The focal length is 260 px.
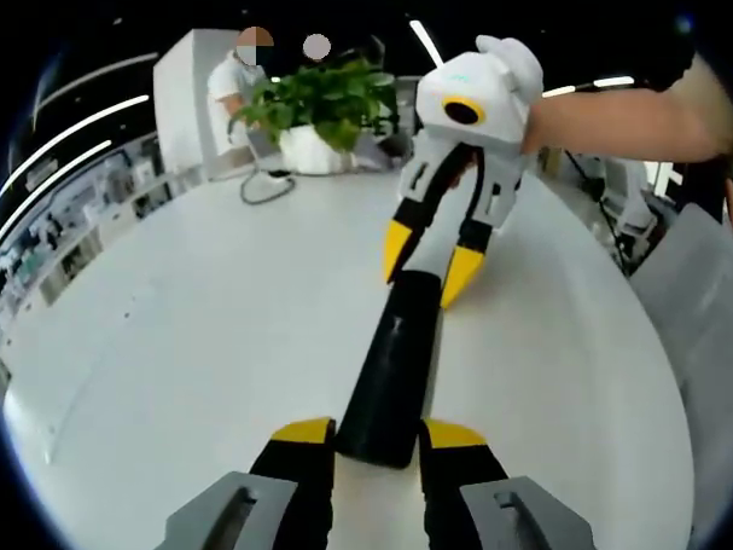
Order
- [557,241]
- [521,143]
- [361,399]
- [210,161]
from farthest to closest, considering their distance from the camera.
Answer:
[210,161], [557,241], [521,143], [361,399]

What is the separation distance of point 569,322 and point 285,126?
1.776 feet

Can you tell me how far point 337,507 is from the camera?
0.09 meters

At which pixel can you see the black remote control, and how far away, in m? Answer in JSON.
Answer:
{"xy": [394, 372], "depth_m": 0.126}

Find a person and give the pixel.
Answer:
(236, 86)

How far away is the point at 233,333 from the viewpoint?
7.35 inches

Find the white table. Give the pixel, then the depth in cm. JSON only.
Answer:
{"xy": [198, 342], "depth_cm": 17.9}

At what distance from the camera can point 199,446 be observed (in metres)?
0.11

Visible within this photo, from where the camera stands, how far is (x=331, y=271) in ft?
0.81

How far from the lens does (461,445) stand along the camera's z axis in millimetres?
70

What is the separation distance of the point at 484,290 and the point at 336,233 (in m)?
0.18

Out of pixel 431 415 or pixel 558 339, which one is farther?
pixel 558 339

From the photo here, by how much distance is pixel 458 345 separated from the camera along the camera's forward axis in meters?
0.16

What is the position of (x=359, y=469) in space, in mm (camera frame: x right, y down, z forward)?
(-5, 98, 103)

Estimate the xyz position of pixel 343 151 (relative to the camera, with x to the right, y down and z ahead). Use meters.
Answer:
(-0.052, -0.267, 0.508)

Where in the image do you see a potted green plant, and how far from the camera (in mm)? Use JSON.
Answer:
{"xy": [320, 110], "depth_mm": 437}

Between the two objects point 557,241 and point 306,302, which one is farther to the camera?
point 557,241

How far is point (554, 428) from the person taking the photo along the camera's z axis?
0.330 feet

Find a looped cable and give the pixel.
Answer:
[262,187]

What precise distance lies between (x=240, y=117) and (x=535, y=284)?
0.57 metres

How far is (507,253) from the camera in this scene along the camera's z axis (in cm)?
25.3

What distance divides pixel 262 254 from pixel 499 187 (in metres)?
0.26
